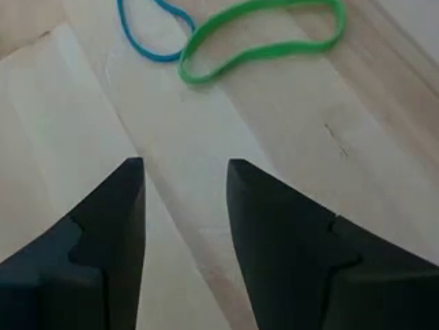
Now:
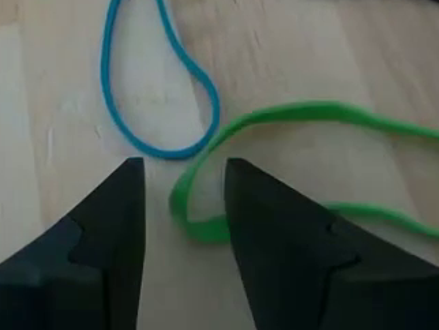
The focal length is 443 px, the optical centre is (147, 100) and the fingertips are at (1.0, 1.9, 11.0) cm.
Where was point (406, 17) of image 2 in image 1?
out of view
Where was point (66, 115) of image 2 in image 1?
[111, 59]
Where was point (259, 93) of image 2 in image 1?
[211, 10]
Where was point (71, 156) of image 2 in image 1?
[122, 77]
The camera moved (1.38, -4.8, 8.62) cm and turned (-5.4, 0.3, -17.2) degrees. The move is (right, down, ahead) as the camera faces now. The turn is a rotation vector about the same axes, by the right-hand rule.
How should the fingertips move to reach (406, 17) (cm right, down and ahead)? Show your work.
Match in image 1: out of view, so can't triangulate
Depth by eye ≈ 11.9 cm
Right of the camera ≈ 7.1 cm
Down from the camera ≈ -2.3 cm
From the fingertips = (right, down, depth) − fingertips = (7.1, -2.3, 11.9) − (1.0, 1.9, 11.0) = (6.1, -4.2, 0.9) cm
Between the fingers? no
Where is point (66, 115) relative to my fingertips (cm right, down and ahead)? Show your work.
Match in image 1: (111, 59)
Lens distortion: small
Corrected for the turn = (111, 59) rotated by (5.4, -0.3, 17.2) degrees = (128, 8)
Shift in y = 8 − 115 = -107 px
Pixels from centre = 8 − 100 = -92 px
Depth = (focal length × move down − pixels from centre × move ahead) / shift = (443 × (-4.8) − (-92) × 8.62) / (-107) = (-2126.4 − (-793.04)) / (-107) = -1333.36 / (-107) = 12.5 cm
Right of the camera = (x − centre x) × depth / focal length = (66 − 147) × 12.5 / 443 = -2.3 cm
Down from the camera = (y − centre y) × depth / focal length = (115 − 100) × 12.5 / 443 = 0.4 cm
From the fingertips = (right, down, depth) − fingertips = (-2.3, 0.4, 12.5) − (1.0, 1.9, 11.0) = (-3.3, -1.5, 1.5) cm
Between the fingers? no
